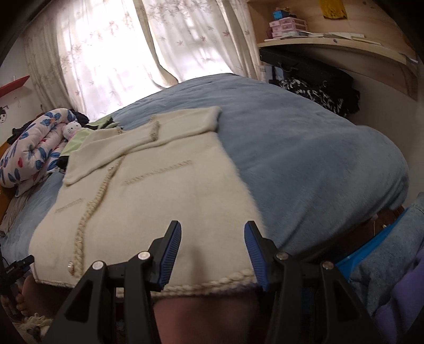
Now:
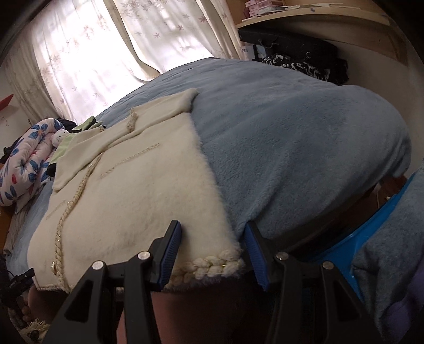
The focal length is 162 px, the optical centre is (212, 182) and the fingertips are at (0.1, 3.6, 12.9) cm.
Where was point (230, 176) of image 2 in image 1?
[268, 204]
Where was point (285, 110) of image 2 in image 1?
[311, 151]
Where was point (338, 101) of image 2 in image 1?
[353, 146]
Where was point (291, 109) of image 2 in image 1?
[316, 151]
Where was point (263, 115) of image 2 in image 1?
[292, 153]
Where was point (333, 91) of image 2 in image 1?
[349, 135]
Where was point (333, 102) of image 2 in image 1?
[349, 147]
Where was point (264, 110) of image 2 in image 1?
[292, 146]
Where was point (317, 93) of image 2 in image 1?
[336, 135]
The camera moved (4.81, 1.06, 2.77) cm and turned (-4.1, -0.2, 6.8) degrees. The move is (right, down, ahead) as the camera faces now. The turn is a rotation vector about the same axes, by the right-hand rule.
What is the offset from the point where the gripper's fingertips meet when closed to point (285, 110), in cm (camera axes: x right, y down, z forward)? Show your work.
Match in image 1: (311, 151)
Lens distortion: too large to triangulate
Estimated depth ~ 17.1 cm
Right of the camera ~ 9.0 cm
Down from the camera ~ -8.9 cm
Offset = (right, down, depth) - fingertips = (9.0, -8.9, 17.1) - (0.1, 3.6, 12.9) = (8.9, -12.5, 4.2) cm
If I closed now, would that point be between the fingertips? no
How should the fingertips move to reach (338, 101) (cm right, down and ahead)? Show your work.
Match in image 1: (353, 146)
Lens distortion: too large to triangulate
Estimated depth ~ 14.4 cm
Right of the camera ~ 16.3 cm
Down from the camera ~ -10.5 cm
Offset = (right, down, depth) - fingertips = (16.3, -10.5, 14.4) - (0.1, 3.6, 12.9) = (16.2, -14.1, 1.5) cm
If I closed now, would that point be between the fingertips? no
